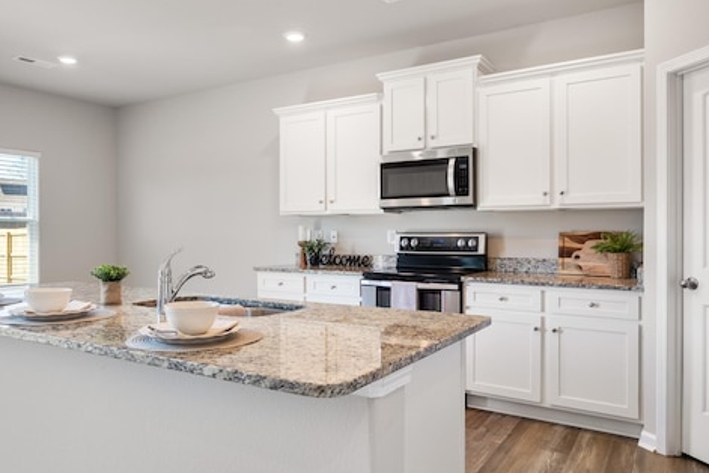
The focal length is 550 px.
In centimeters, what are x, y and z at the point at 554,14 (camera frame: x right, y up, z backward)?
(136, 152, -386)

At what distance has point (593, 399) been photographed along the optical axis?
328cm

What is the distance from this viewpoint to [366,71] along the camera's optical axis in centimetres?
476

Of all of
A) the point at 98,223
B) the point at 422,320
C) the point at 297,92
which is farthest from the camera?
the point at 98,223

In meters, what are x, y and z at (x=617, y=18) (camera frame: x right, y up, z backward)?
(1.74, 1.44, -3.75)

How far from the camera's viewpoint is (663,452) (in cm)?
296

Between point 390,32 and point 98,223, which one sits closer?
point 390,32

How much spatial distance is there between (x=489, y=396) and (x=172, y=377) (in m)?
2.61

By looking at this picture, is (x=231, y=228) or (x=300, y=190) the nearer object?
(x=300, y=190)

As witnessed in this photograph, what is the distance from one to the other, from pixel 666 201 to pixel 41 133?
5697 mm

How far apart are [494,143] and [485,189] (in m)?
0.31

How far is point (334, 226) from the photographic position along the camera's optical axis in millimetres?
4938

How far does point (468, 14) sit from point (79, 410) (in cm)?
336

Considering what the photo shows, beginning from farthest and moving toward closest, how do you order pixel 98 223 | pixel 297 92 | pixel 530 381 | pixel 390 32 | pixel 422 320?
pixel 98 223 → pixel 297 92 → pixel 390 32 → pixel 530 381 → pixel 422 320

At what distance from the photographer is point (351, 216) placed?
484cm

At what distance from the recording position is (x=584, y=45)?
12.7 ft

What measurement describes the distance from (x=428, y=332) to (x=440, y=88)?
2663 millimetres

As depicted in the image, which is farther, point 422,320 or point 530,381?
point 530,381

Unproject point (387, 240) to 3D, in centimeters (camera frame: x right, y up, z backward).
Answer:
(28, -3, -465)

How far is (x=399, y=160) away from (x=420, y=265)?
85cm

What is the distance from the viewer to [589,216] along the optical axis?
3788mm

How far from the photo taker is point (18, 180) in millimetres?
5496

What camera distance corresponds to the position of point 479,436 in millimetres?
3227
